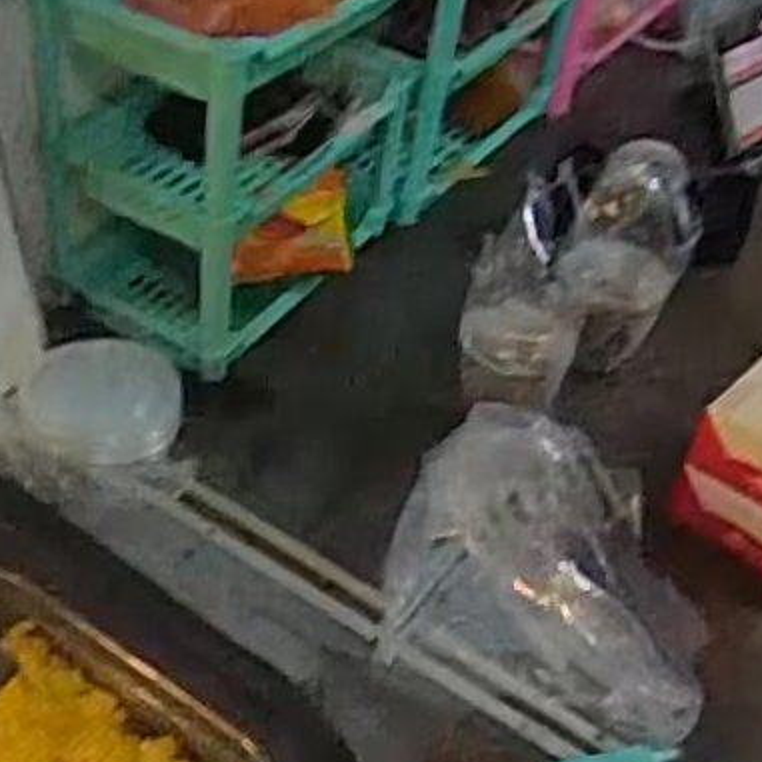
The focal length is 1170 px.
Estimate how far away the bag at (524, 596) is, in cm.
84.5
